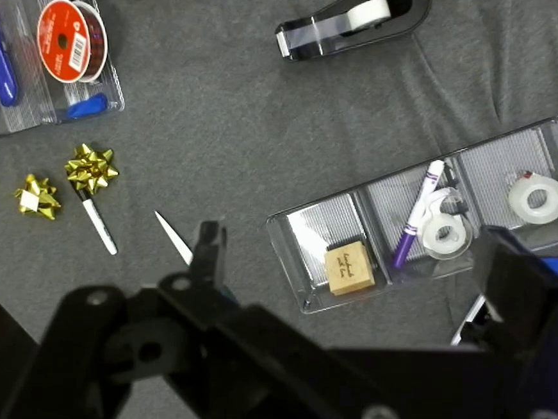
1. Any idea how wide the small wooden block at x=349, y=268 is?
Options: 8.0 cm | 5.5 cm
5.5 cm
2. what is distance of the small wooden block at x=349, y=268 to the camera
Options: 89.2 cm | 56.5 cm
56.5 cm
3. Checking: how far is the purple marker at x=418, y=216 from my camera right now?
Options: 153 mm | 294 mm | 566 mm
566 mm
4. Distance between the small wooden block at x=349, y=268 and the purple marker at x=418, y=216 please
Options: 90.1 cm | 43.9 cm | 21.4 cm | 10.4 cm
10.4 cm
